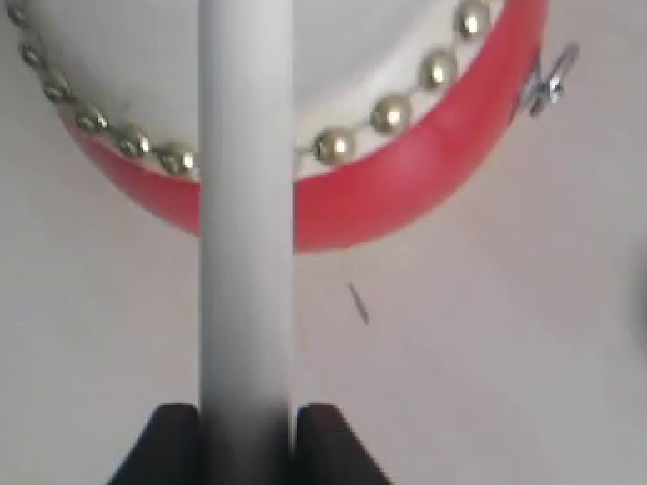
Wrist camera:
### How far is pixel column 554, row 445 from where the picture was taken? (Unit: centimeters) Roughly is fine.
26 centimeters from the camera.

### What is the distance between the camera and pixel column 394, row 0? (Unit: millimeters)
174 millimeters or so.

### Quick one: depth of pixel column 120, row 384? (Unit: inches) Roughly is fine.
Its depth is about 11 inches.

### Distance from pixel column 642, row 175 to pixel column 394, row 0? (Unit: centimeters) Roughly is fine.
I get 13 centimeters.

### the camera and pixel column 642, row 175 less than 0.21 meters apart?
No

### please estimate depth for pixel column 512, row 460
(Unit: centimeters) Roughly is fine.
About 26 centimeters.

